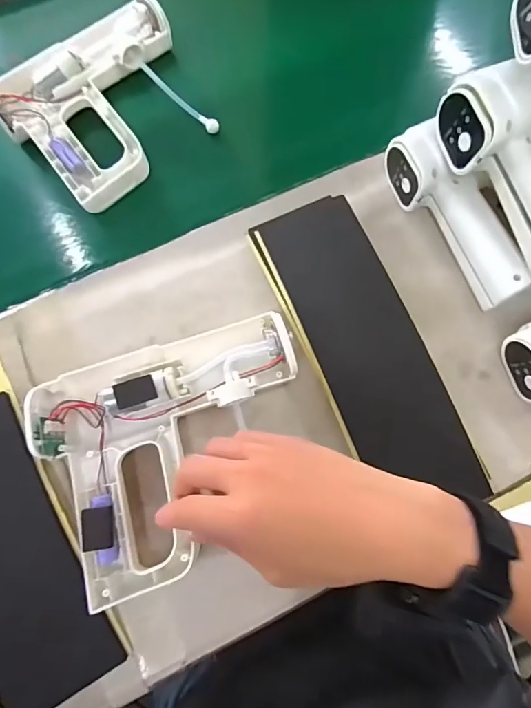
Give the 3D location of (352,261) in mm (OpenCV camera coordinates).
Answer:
(82, -86, 385)

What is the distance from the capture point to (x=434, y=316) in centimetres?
39.2

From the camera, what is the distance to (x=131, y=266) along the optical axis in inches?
16.49

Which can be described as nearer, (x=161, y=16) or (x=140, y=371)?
(x=140, y=371)

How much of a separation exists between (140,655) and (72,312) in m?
0.293

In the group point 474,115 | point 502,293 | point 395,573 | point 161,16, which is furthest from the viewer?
point 161,16

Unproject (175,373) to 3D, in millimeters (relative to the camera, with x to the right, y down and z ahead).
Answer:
(-75, 17, 365)

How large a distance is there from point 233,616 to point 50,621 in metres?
0.175

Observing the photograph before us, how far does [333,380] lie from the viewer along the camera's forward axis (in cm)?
37.6

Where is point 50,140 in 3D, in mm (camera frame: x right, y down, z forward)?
(-220, -221, 449)

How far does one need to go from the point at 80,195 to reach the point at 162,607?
38.1cm

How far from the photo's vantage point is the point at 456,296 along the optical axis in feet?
1.281

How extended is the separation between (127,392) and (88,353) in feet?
0.241

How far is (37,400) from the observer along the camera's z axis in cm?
34.7

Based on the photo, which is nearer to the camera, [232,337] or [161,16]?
[232,337]

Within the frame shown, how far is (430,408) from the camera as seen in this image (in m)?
0.350

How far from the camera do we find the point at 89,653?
15.61 inches

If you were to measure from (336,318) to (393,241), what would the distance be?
0.106m

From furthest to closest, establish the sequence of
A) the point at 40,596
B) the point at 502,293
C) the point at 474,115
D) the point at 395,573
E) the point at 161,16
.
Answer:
1. the point at 161,16
2. the point at 40,596
3. the point at 502,293
4. the point at 474,115
5. the point at 395,573

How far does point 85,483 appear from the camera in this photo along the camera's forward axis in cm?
35.7

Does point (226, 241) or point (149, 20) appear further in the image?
point (149, 20)

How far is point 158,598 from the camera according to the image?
0.343 meters

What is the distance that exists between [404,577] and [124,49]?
1.824 feet
